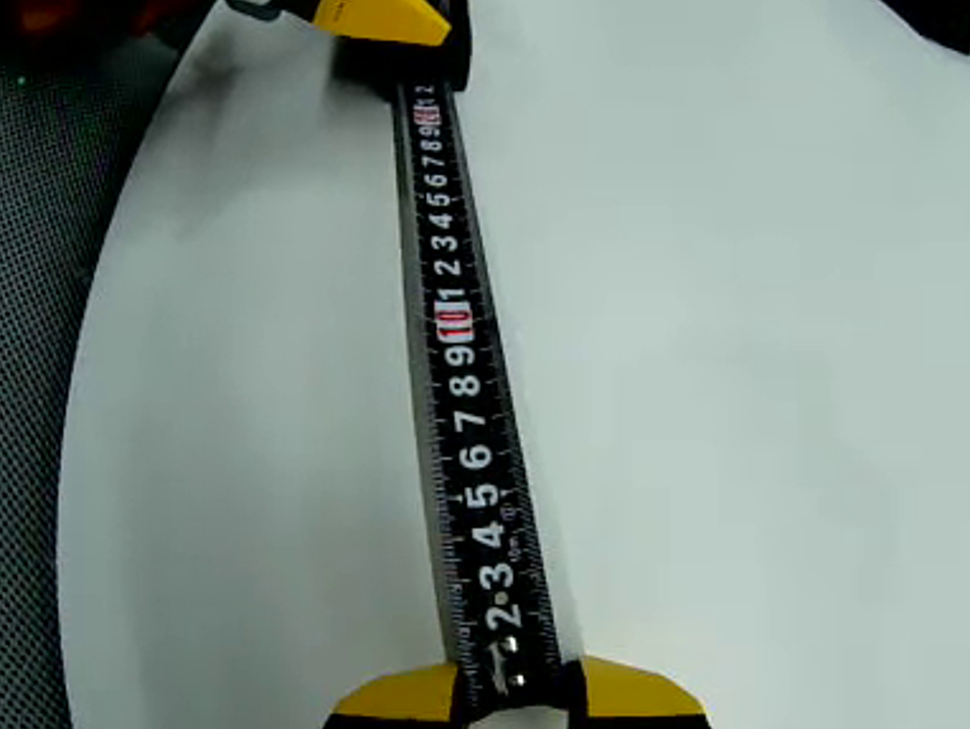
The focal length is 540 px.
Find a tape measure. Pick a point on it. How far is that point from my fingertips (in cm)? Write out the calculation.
Where the fingertips would meet: pixel (533, 641), depth ≈ 12.5 cm
Tape measure: pixel (481, 527), depth ≈ 11.8 cm
Ahead = object depth − fingertip depth = 11.8 − 12.5 = -0.7 cm
Right of the fingertips ≈ -1.2 cm
Down from the fingertips ≈ -3.2 cm
Distance = √(ahead² + right² + down²) = √((-0.7)² + (-1.2)² + (-3.2)²) = 3.5 cm
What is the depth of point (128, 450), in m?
0.144
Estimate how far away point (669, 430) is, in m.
0.148
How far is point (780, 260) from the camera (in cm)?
17.1
